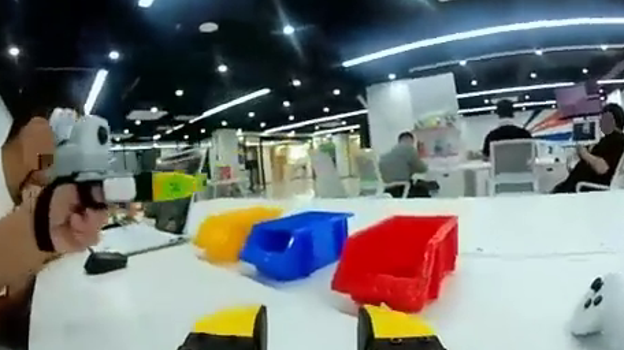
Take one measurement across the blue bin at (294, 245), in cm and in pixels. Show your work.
Actual span ≈ 18.4 cm
Opposite edges: (241, 260), (346, 234)
Span in pixels = √((346 − 241)² + (260 − 234)²) = 108 px
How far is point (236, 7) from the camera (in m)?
2.725
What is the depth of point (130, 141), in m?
5.059
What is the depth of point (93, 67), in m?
3.242
